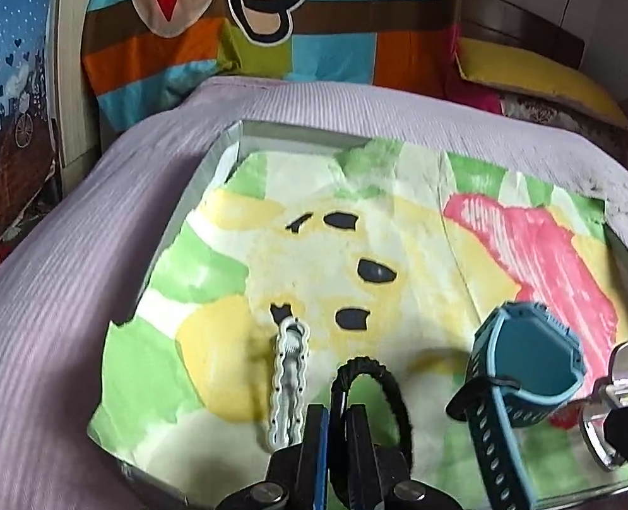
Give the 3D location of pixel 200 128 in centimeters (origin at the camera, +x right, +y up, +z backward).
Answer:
(-10.5, 12.0, -34.0)

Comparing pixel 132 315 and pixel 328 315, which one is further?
pixel 328 315

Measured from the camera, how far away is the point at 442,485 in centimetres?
12.7

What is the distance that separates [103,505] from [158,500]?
0.02 metres

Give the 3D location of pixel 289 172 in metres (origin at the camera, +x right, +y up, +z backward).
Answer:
(-0.017, 0.058, -0.268)

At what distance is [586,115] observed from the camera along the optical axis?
3.295 feet

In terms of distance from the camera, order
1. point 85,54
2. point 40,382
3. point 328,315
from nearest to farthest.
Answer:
point 40,382 < point 328,315 < point 85,54

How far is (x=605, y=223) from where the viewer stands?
0.30m

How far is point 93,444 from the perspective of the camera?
106 mm

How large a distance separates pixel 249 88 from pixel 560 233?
89.3 centimetres

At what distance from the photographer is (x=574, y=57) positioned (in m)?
1.32

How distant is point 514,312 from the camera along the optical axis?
0.16m

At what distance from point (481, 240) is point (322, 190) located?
11.9 centimetres

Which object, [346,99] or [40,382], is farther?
[346,99]

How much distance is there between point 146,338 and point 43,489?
67mm

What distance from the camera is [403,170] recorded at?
0.926 feet

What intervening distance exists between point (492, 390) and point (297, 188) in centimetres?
18.3

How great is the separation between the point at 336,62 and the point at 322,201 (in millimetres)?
1184

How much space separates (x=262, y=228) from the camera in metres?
0.22

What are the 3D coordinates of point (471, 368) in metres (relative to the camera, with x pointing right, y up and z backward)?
(0.066, -0.046, -0.148)

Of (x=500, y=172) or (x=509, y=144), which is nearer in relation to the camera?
(x=500, y=172)

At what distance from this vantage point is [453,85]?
1078 mm

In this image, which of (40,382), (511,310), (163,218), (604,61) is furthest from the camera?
(604,61)
